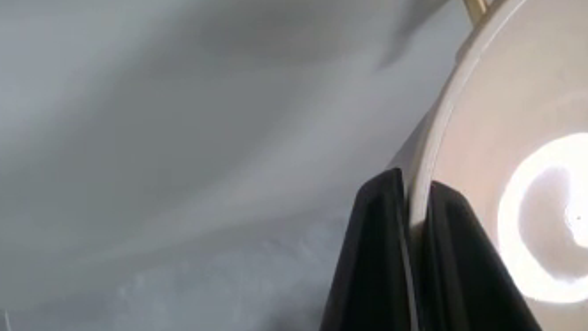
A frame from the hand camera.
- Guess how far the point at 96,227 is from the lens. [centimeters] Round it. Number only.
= 45
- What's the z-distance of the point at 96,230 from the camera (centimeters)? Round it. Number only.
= 46
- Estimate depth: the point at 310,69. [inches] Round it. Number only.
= 12
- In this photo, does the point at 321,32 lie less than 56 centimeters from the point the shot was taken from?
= yes
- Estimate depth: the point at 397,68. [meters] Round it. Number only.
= 0.33
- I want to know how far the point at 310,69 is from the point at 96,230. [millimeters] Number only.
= 250
